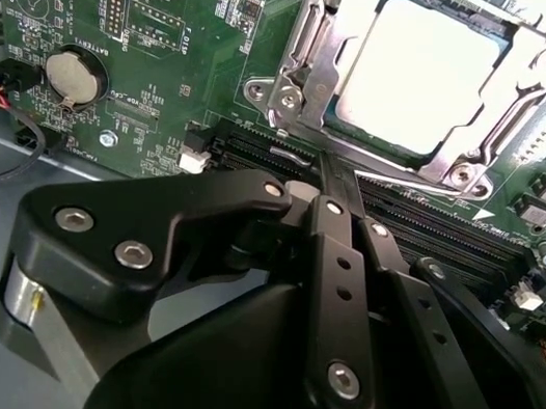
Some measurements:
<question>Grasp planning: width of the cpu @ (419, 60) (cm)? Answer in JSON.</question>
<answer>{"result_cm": 4.3}</answer>
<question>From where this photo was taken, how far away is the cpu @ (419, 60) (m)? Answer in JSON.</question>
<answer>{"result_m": 0.129}</answer>
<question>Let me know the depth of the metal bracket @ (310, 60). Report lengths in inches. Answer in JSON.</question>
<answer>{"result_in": 5.4}</answer>
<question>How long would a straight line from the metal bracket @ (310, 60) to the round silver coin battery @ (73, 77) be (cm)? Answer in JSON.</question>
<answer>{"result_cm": 9.1}</answer>
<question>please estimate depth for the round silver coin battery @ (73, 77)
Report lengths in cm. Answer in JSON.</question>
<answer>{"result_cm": 15.3}</answer>
